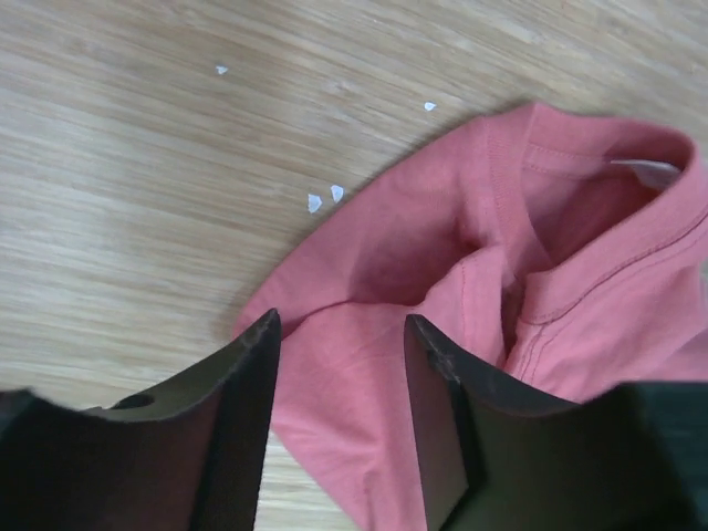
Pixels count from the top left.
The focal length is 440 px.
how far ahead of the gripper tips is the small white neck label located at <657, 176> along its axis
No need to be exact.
7 cm
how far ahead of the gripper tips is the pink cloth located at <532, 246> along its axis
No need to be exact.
5 cm
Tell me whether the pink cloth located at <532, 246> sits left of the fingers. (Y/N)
N
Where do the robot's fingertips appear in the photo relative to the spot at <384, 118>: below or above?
Below
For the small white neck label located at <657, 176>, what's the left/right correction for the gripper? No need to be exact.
Right 14 cm
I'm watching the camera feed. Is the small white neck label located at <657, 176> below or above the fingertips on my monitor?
Above
